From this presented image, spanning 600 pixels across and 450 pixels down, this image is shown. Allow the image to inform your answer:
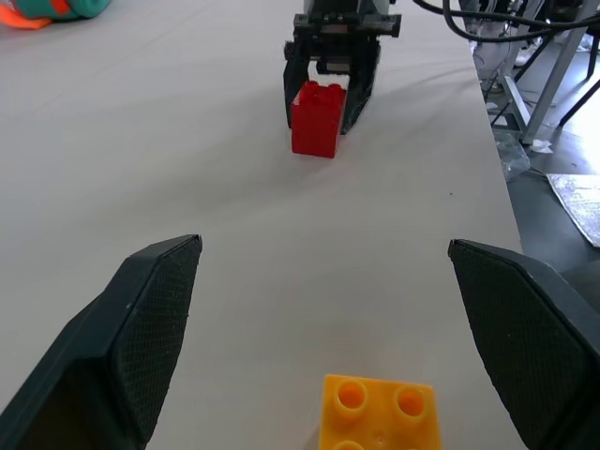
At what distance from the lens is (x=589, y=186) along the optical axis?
130.5cm

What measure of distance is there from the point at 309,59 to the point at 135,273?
253 mm

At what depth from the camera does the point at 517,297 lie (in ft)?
0.237

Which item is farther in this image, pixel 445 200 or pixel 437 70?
pixel 437 70

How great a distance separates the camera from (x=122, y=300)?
0.064 meters

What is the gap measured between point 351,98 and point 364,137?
0.035 meters

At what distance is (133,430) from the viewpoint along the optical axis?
2.51 inches

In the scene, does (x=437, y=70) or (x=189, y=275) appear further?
(x=437, y=70)

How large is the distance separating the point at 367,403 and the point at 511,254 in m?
0.057

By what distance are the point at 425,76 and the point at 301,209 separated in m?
0.234

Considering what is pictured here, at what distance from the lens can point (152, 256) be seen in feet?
0.251

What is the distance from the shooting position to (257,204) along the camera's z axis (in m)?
0.231

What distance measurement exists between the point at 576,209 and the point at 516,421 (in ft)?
4.762

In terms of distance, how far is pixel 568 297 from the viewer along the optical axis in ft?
0.216

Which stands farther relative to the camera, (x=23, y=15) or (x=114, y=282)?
(x=23, y=15)

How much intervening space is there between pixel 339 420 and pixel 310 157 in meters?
0.195

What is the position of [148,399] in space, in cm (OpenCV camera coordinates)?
(-2.8, 3.2, 6.7)

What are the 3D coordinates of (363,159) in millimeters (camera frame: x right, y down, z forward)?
(45, -47, 262)

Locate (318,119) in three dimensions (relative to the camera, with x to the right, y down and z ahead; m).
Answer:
(0.012, -0.071, 0.246)

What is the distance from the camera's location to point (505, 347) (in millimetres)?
75

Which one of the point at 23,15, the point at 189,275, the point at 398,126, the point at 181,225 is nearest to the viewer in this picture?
the point at 189,275

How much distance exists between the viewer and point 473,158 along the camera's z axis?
10.12 inches

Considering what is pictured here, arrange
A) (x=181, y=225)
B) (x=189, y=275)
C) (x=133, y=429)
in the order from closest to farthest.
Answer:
1. (x=133, y=429)
2. (x=189, y=275)
3. (x=181, y=225)
